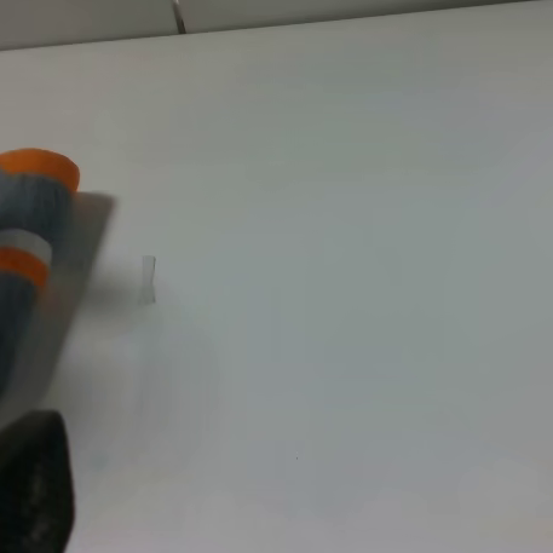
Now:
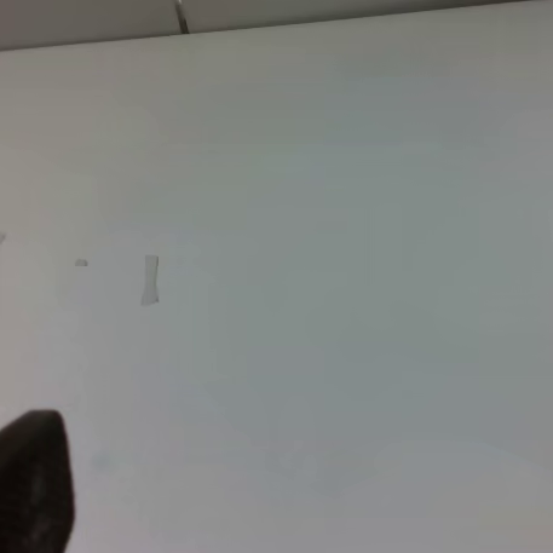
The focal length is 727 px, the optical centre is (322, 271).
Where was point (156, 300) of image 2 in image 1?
[154, 301]
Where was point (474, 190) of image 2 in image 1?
[473, 191]
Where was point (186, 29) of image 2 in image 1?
[184, 29]
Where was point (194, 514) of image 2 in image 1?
[191, 516]
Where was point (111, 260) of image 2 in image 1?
[108, 261]
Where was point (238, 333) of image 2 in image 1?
[236, 334]
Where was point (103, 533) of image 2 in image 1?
[100, 535]
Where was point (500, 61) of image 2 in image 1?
[498, 61]
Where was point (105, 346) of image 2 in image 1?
[102, 347]
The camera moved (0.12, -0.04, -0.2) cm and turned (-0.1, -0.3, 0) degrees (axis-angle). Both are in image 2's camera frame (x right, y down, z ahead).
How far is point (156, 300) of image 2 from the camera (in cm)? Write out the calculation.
Same point in image 1: (154, 301)
Lens distortion: small
Corrected for the turn = (154, 301) rotated by (0.1, 0.3, 0) degrees = (158, 300)
Parallax in x = 158 - 156 = 2 px, too small to triangulate
Estimated depth ≈ 46.3 cm
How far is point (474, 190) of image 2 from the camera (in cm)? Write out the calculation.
Same point in image 1: (473, 191)
Lens distortion: small
Corrected for the turn = (473, 191) rotated by (0.1, 0.3, 0) degrees = (477, 190)
Parallax in x = 477 - 474 = 3 px, too small to triangulate
Estimated depth ≈ 50.6 cm
